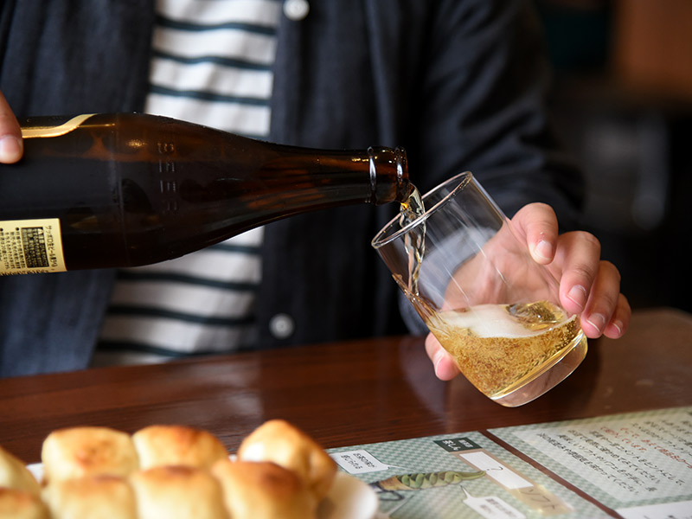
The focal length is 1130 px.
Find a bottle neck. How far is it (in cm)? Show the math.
Position in the image: (388, 175)
Opposite edges: (386, 148), (391, 201)
Span in pixels = √((391 - 386)² + (201 - 148)²) = 53 px
Real span ≈ 2.4 cm
Distance from the camera = focal length · real span / span in pixels = 1130 · 2.4 / 53 = 51.2 cm
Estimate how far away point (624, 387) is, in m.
0.552
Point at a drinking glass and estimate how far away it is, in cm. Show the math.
Position in the image: (483, 293)
Opposite edges: (413, 200), (552, 387)
Span in pixels = √((552 - 413)² + (387 - 200)²) = 233 px
Real span ≈ 9.8 cm
Distance from the camera = focal length · real span / span in pixels = 1130 · 9.8 / 233 = 47.5 cm
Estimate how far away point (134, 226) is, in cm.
50.4
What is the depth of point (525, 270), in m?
0.487
